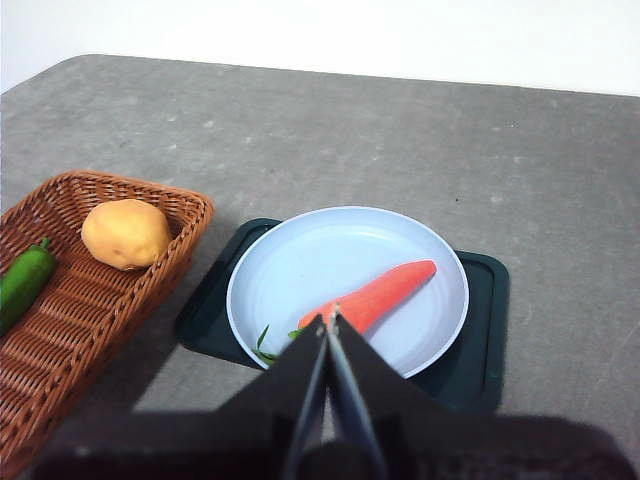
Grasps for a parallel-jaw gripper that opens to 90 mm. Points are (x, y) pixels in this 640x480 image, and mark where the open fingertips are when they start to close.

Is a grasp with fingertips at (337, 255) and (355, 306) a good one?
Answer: No

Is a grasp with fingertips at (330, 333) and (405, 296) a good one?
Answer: No

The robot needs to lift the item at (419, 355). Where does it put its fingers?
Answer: [[382, 268], [393, 336]]

